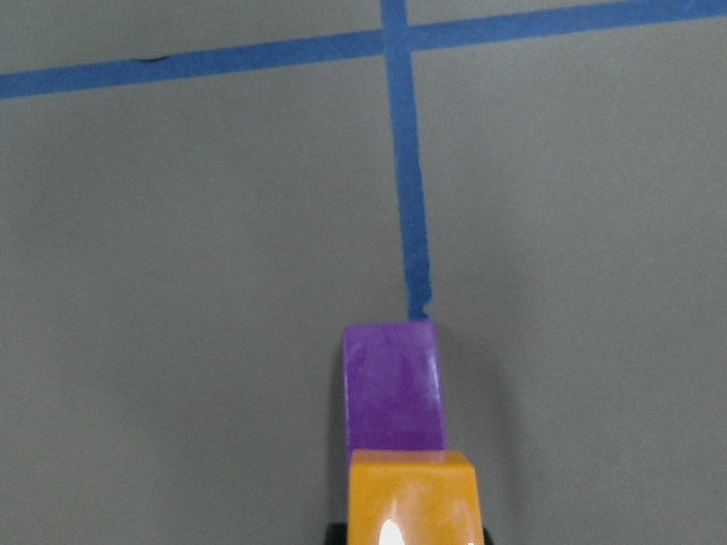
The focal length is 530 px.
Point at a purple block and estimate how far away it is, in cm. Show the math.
Location: (391, 386)
Edges: (344, 396), (439, 388)
Size in pixels = sqrt((439 - 344)**2 + (396 - 388)**2) = 95 px
Real size ~ 3.1 cm
Depth = focal length * real size / size in pixels = 530 * 3.1 / 95 = 17.3 cm
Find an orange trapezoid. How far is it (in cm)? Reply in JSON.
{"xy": [412, 496], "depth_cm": 13.3}
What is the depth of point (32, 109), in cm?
21.1
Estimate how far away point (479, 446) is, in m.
0.197
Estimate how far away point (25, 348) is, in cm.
20.8
